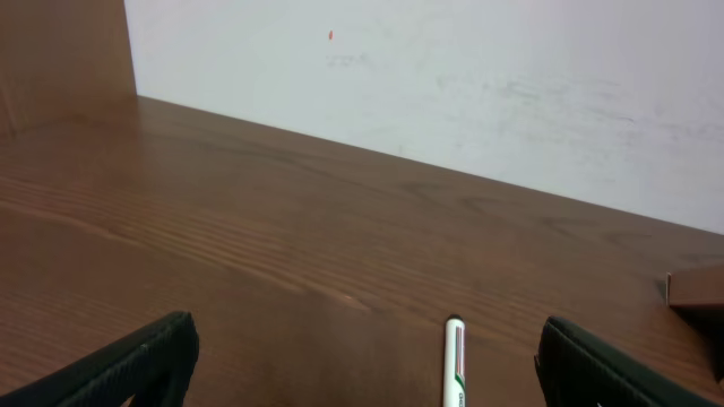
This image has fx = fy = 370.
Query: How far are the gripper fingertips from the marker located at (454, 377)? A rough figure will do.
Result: Approx. 20 cm.
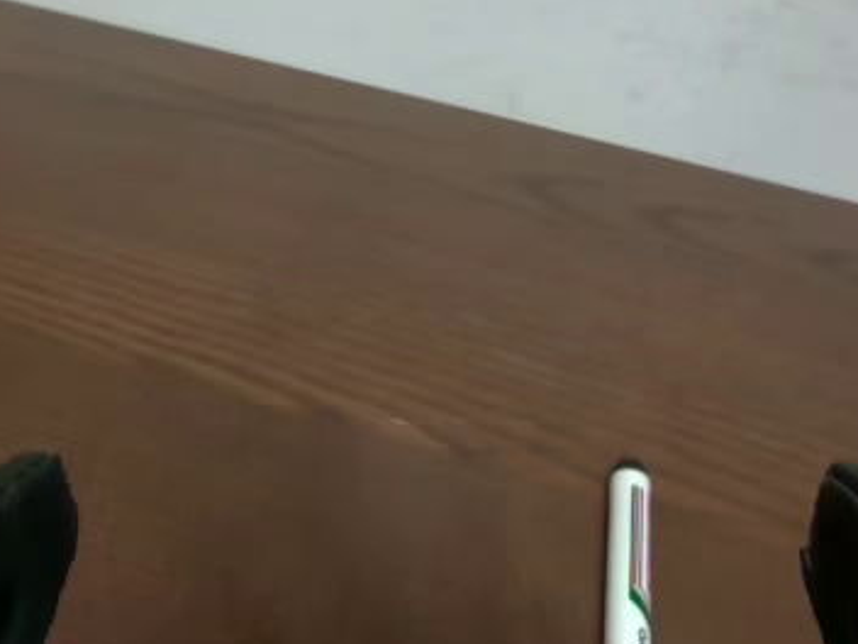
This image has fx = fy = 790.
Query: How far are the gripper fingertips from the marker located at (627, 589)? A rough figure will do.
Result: Approx. 20 cm.
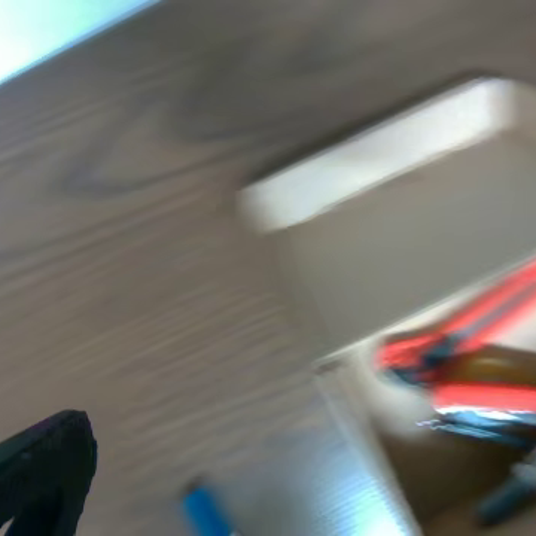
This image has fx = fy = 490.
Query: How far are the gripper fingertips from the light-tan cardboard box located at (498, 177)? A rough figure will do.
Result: Approx. 28 cm.
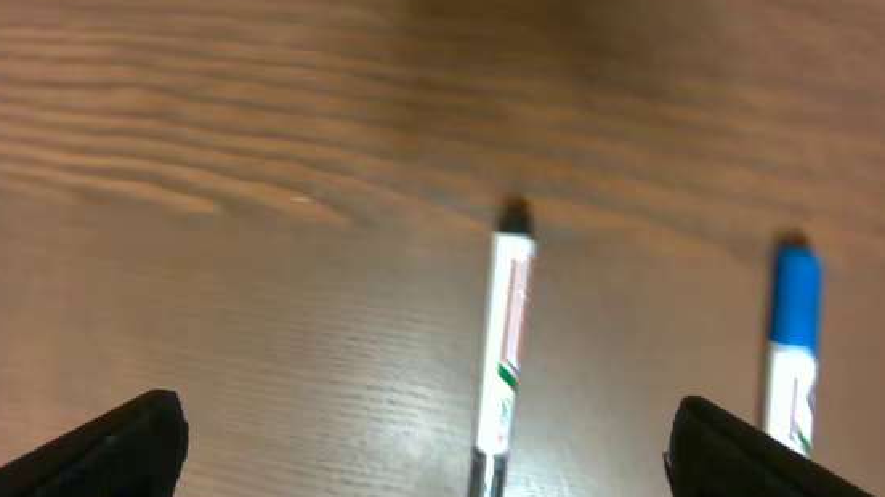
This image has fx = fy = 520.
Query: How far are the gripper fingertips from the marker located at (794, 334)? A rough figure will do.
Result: Approx. 18 cm.
